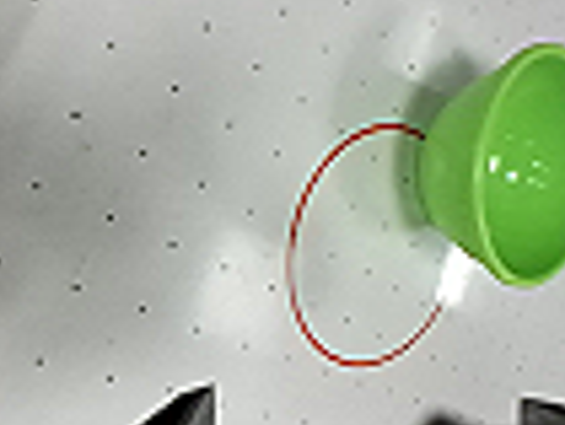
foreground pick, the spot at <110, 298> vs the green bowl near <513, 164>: The spot at <110, 298>.
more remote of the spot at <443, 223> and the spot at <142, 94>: The spot at <443, 223>.
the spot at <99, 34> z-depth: 162 millimeters.
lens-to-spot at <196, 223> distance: 192 millimeters.
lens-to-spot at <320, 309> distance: 234 millimeters.
